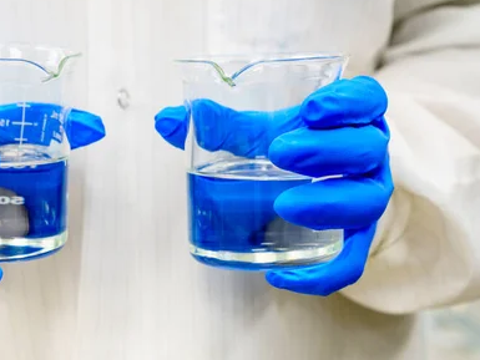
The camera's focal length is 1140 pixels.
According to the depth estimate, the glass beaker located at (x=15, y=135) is 519mm from the camera.
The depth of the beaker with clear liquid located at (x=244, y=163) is 527mm.
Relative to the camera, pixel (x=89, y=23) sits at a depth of 583mm.
